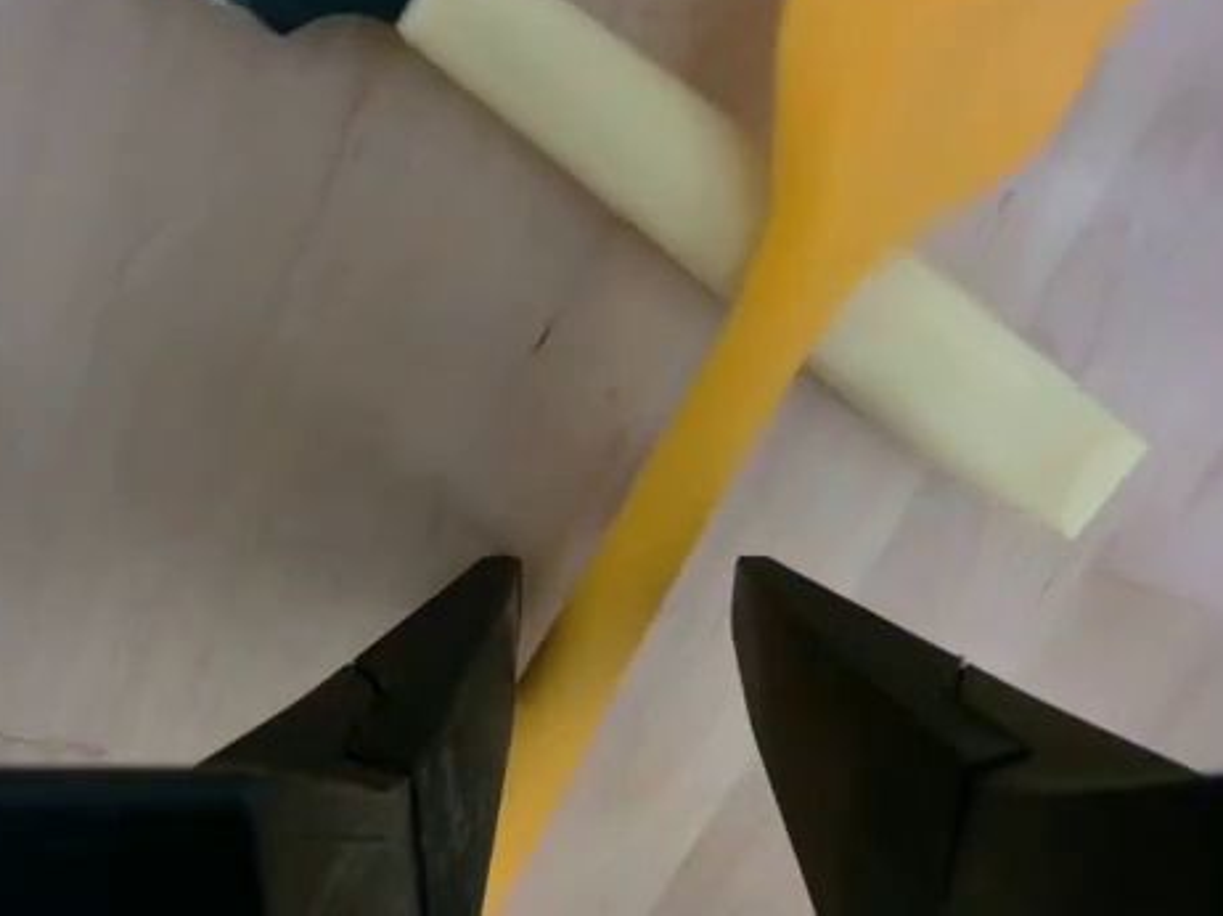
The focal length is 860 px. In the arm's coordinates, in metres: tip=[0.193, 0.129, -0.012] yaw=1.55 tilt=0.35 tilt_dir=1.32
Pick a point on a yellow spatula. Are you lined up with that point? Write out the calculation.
Yellow spatula: at (798, 242)
Spot straight below the gripper: (617, 593)
Error right in the image ≈ 0.020 m
Error up in the image ≈ 0.043 m
Image right, in the arm's axes = (cos(yaw), sin(yaw)) = (cos(1.55), sin(1.55)) = (0.021, 1.000)
Image up, in the arm's axes = (-sin(yaw), cos(yaw)) = (-1.000, 0.021)
Move = error right × image right + error up × image up = 0.020 × (0.021, 1.000) + 0.043 × (-1.000, 0.021) = (-0.043, 0.021) m
Goal = tip + move = (0.193, 0.129) + (-0.043, 0.021) = (0.150, 0.150) m
Length of the move = √((-0.043)² + 0.021²) = 0.048 m
Lined up (within 0.02 m)? 0.048 ≥ 0.02, so no
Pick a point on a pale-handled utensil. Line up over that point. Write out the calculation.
Pale-handled utensil: at (904, 348)
Spot straight below the gripper: (617, 593)
Error right in the image ≈ 0.032 m
Error up in the image ≈ 0.032 m
Image right, in the arm's axes = (cos(yaw), sin(yaw)) = (cos(1.55), sin(1.55)) = (0.021, 1.000)
Image up, in the arm's axes = (-sin(yaw), cos(yaw)) = (-1.000, 0.021)
Move = error right × image right + error up × image up = 0.032 × (0.021, 1.000) + 0.032 × (-1.000, 0.021) = (-0.031, 0.033) m
Goal = tip + move = (0.193, 0.129) + (-0.031, 0.033) = (0.162, 0.162) m
Length of the move = √((-0.031)² + 0.033²) = 0.045 m
Lined up to begin with (within 0.02 m)? 0.045 ≥ 0.02, so no
